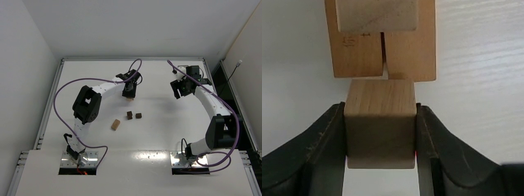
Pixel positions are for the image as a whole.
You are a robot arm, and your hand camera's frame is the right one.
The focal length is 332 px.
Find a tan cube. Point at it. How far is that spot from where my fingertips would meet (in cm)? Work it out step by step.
Where the fingertips would meet: pixel (381, 110), depth ≈ 14.9 cm
Tan cube: pixel (379, 137), depth ≈ 13.8 cm
Forward = object depth - fingertip depth = 13.8 - 14.9 = -1.1 cm
Right of the fingertips ≈ 0.0 cm
Down from the fingertips ≈ 1.0 cm
Straight-line distance = √(forward² + right² + down²) = √((-1.1)² + 0.0² + 1.0²) = 1.5 cm
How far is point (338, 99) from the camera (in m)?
0.187
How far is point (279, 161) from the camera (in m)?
0.083
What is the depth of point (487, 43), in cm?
17.4
